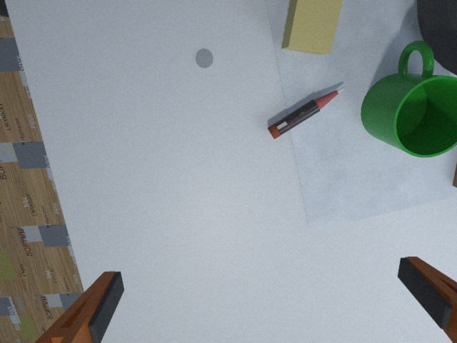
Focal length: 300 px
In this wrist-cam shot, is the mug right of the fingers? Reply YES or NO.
YES
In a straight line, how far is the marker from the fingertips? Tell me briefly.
Around 29.8 centimeters, I'd say.
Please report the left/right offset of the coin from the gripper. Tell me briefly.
Best guess: 3.7 centimeters to the left.
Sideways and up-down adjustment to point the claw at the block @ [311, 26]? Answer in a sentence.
The move is 8.2 centimeters to the right and 11.7 centimeters up.
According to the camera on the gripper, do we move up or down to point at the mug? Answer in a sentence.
Nudge it up.
